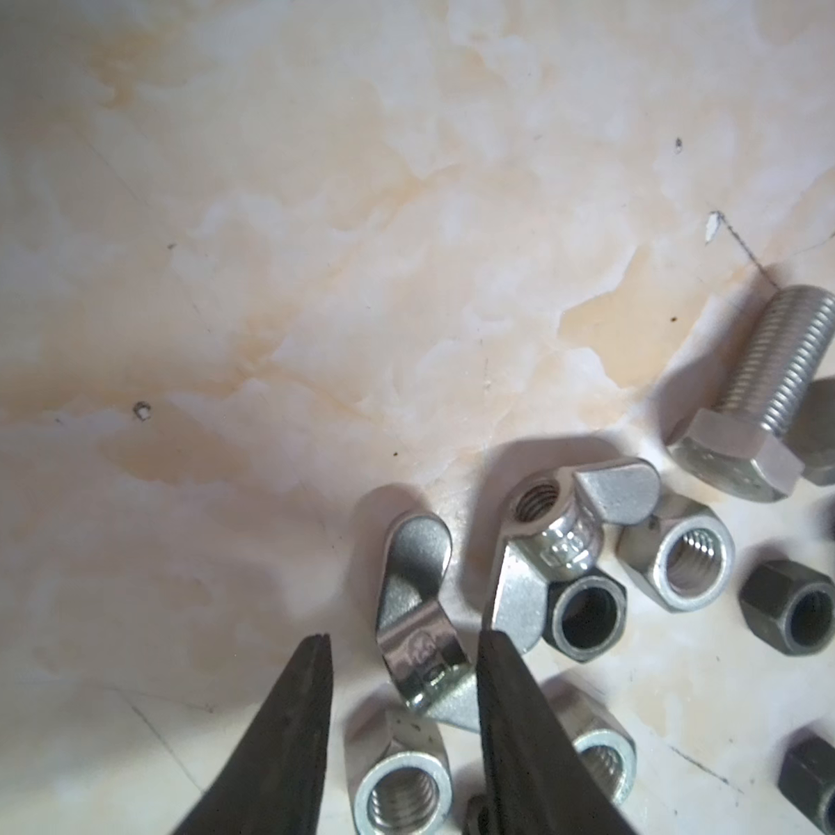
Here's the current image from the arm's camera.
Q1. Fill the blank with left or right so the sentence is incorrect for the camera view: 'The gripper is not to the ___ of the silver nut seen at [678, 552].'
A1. left

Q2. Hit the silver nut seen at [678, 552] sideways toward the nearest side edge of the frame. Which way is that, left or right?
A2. right

